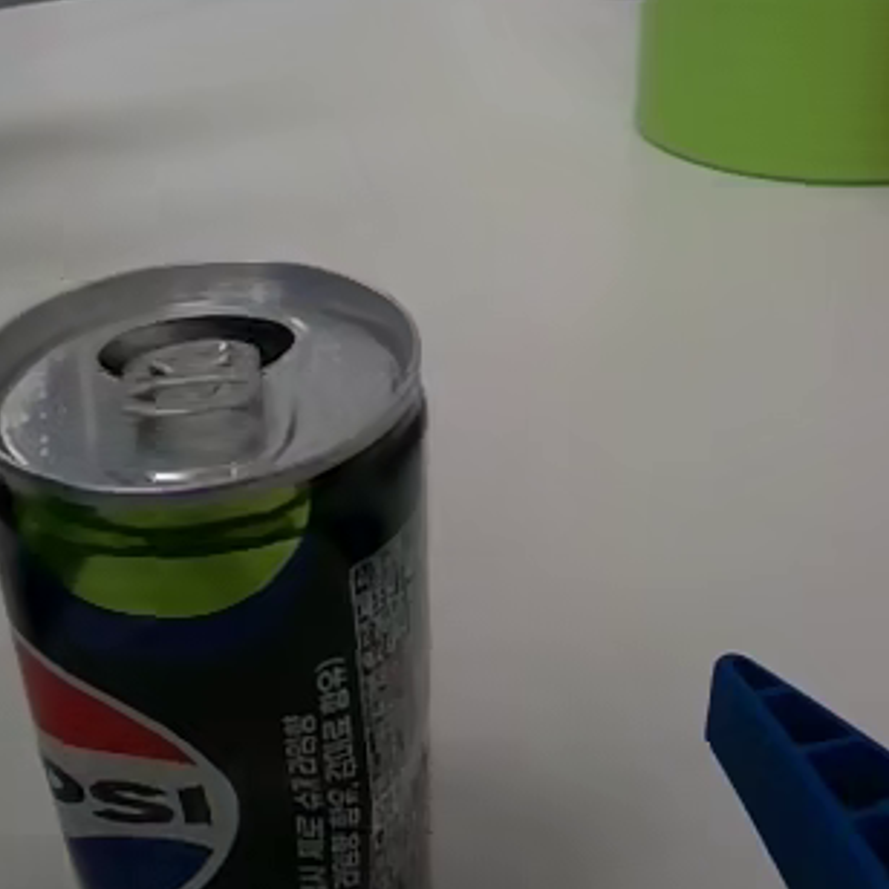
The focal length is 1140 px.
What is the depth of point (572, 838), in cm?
18.7
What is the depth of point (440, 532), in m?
0.260
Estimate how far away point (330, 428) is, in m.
0.116
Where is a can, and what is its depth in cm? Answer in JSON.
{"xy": [209, 549], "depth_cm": 11.0}
